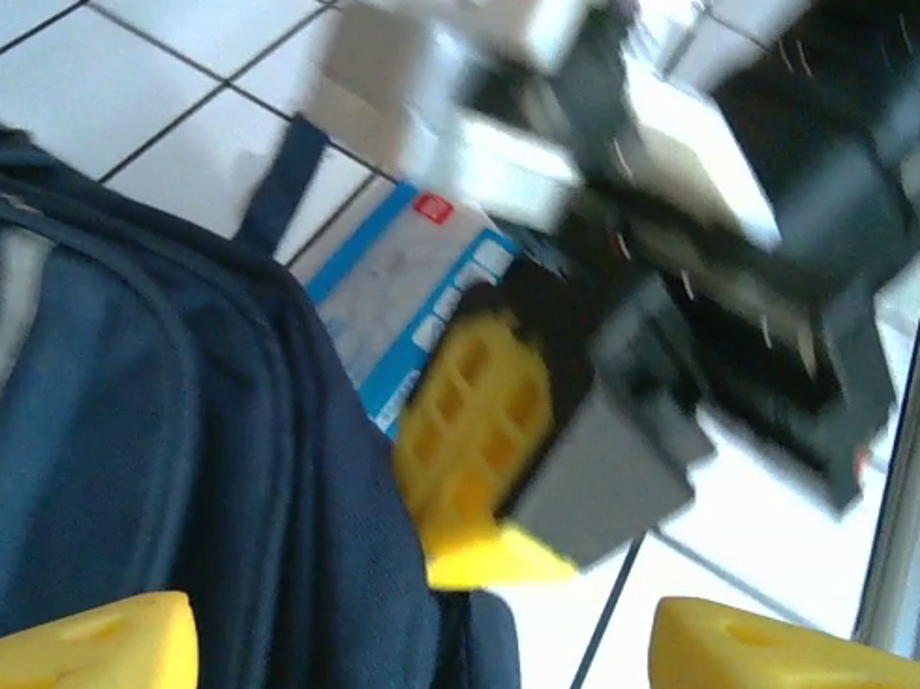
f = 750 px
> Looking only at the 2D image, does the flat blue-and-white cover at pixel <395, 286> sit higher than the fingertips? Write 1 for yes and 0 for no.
1.
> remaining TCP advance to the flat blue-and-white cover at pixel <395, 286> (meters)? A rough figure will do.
About 0.27 m.
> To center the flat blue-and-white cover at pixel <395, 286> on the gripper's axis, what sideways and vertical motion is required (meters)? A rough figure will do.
Left 0.01 m, then down 0.05 m.
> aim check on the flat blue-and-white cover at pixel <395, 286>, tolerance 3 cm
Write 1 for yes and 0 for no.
0
